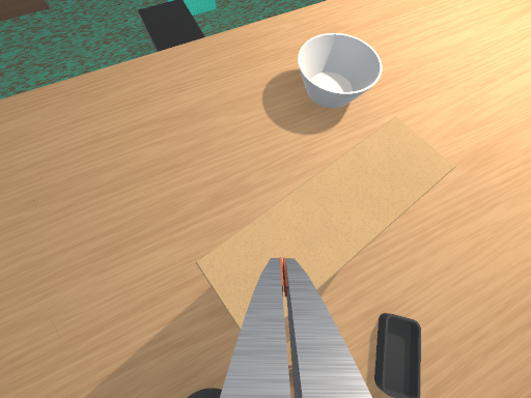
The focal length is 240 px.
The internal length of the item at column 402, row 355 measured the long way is 65 mm.
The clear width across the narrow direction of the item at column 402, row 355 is 30 mm.
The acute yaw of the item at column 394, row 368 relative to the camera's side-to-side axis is 76 degrees.
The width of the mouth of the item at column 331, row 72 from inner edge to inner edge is 109 mm.
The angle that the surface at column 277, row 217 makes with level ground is 0 degrees.
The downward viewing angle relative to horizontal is 68 degrees.
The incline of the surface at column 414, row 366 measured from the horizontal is 84 degrees.
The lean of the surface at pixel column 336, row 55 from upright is 24 degrees.
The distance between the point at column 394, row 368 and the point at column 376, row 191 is 193 mm.
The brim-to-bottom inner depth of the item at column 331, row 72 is 46 mm.
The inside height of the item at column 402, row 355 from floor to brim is 14 mm.
